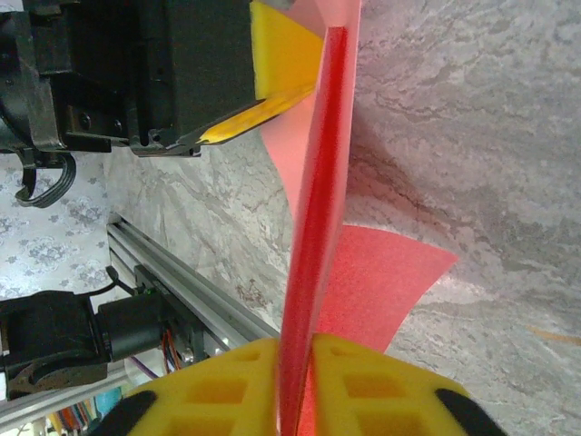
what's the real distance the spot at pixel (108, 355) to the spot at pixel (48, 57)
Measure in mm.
Around 318 mm.
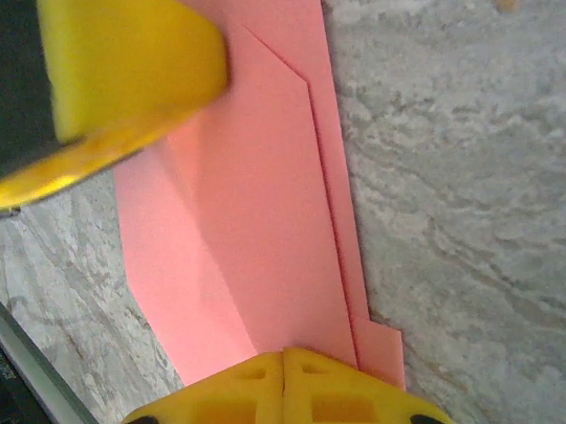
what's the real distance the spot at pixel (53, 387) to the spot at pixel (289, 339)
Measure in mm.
Around 229 mm.
